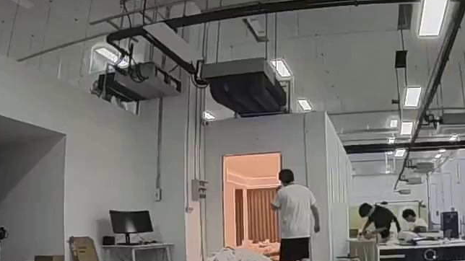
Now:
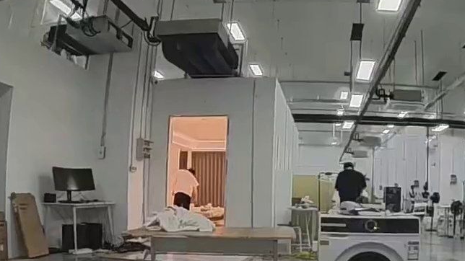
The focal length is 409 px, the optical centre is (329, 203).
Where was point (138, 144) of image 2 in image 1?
[193, 185]
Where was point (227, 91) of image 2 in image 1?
[278, 128]
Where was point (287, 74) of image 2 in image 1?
[335, 107]
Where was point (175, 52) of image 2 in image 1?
[223, 93]
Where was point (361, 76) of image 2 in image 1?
[409, 102]
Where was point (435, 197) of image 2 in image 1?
out of view
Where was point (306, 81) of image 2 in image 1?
[355, 113]
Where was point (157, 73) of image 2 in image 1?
[208, 115]
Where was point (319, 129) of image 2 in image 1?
[372, 159]
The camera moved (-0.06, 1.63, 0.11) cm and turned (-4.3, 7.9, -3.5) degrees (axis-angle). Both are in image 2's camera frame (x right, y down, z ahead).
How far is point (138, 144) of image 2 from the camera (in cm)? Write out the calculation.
In image 1: (193, 185)
Lens distortion: too large to triangulate
Depth ≈ 675.6 cm
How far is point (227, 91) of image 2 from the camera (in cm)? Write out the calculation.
In image 1: (278, 128)
Lens distortion: too large to triangulate
Depth ≈ 725.7 cm
